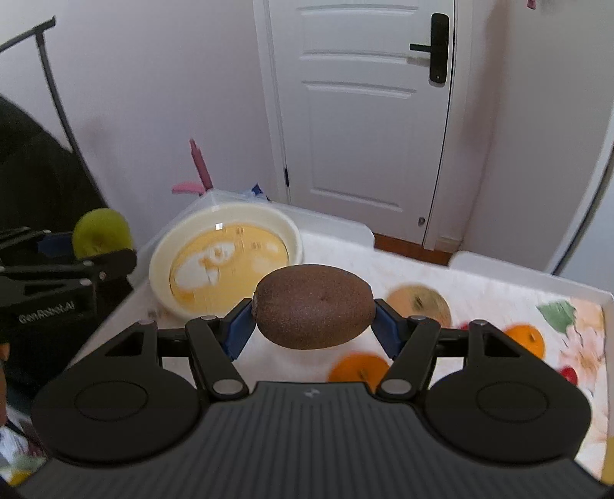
How far should the jaws open to grab the brown kiwi at (x=303, y=307)?
Approximately 5.5 cm
The brown kiwi at (x=303, y=307) is how far from the camera?
Approximately 11.7 cm
